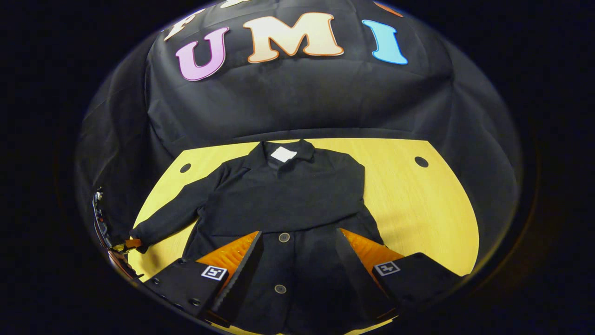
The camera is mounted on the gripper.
- the yellow wooden table seen at (419, 209) camera range: 26.1 centimetres
- the spot at pixel (263, 295) camera range: 17.2 centimetres
- the white label seen at (284, 154) camera range: 44.8 centimetres
- the spot at pixel (200, 191) camera range: 37.0 centimetres
- the spot at pixel (242, 196) camera range: 34.3 centimetres
- the spot at pixel (348, 284) camera range: 17.5 centimetres
- the spot at pixel (219, 275) vs the spot at pixel (361, 115) nearer: the spot at pixel (219, 275)
- distance from the spot at pixel (263, 295) to the white label seen at (284, 154): 40.4 centimetres
